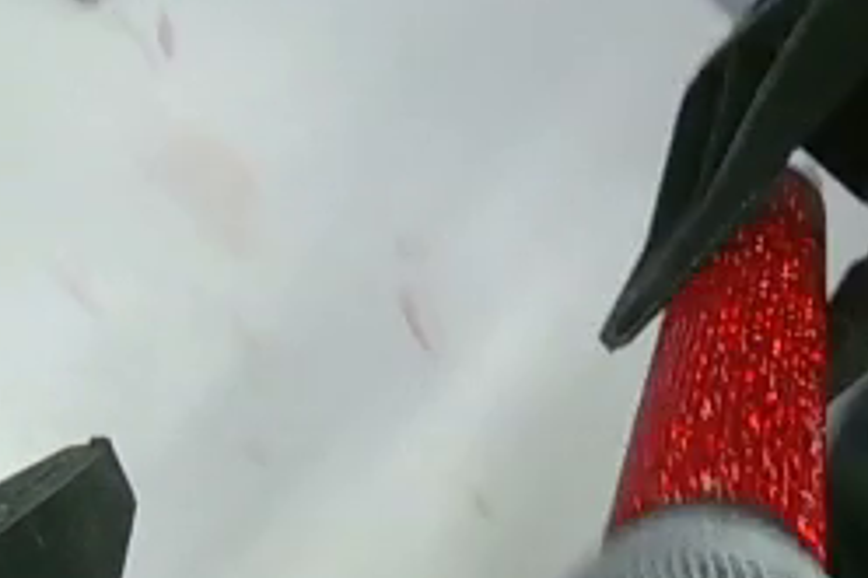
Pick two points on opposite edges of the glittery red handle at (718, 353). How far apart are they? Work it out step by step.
Real size ≈ 3.5 cm
Edge pixels: (655, 345), (825, 368)
Size in pixels = √((825 - 655)² + (368 - 345)²) = 172 px
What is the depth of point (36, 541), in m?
0.124
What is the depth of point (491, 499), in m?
0.535
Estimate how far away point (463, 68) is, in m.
0.656
